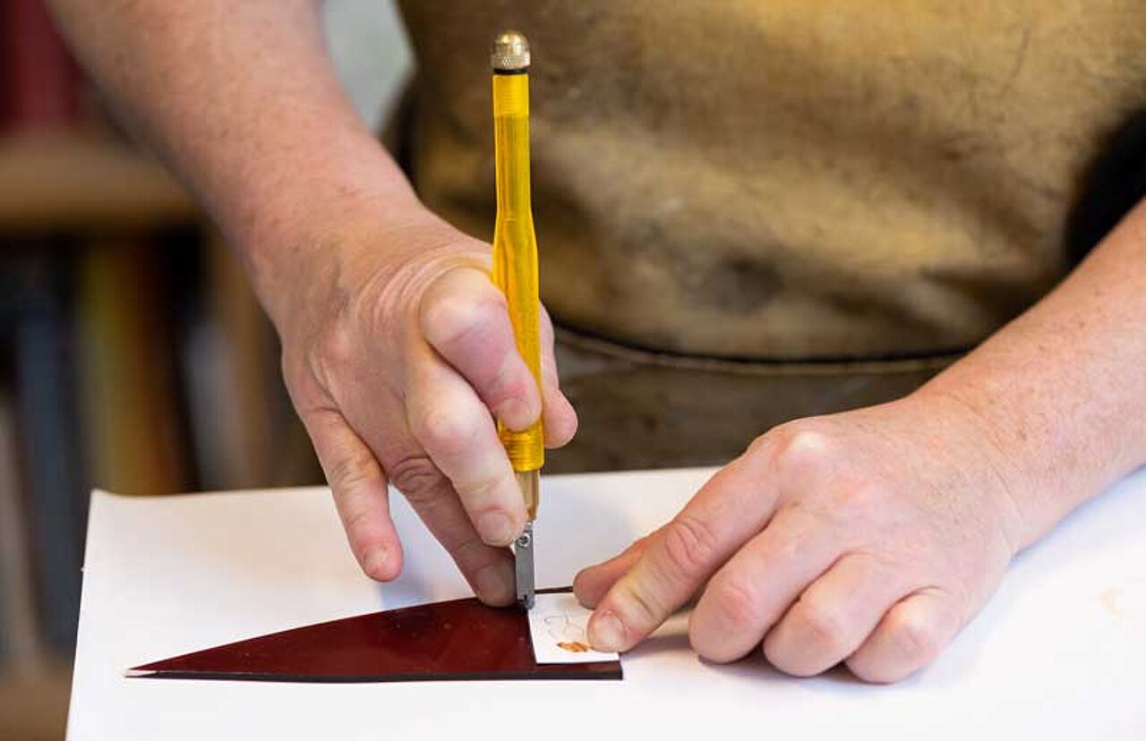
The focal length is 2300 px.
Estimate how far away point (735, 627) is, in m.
0.704
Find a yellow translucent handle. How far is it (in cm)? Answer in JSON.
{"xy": [517, 251], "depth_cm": 69.2}
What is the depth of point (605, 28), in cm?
90.0
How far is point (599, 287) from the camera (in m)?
0.936
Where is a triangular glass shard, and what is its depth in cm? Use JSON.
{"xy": [385, 648], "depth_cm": 72.2}
